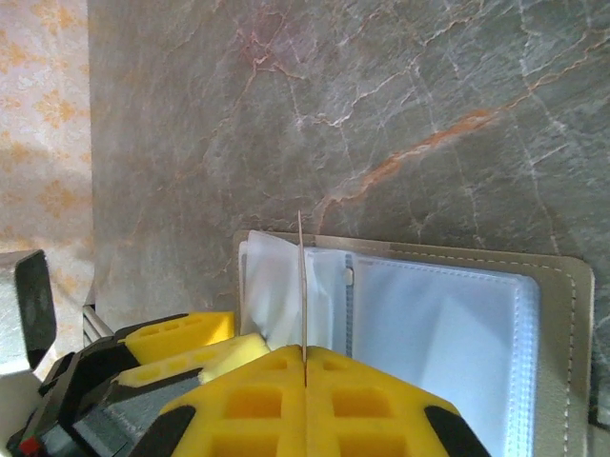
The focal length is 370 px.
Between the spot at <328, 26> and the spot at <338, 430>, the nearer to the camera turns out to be the spot at <338, 430>.
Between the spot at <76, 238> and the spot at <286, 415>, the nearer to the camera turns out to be the spot at <286, 415>.
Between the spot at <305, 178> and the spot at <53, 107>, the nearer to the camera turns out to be the spot at <305, 178>.
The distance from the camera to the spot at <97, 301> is 0.54 m.
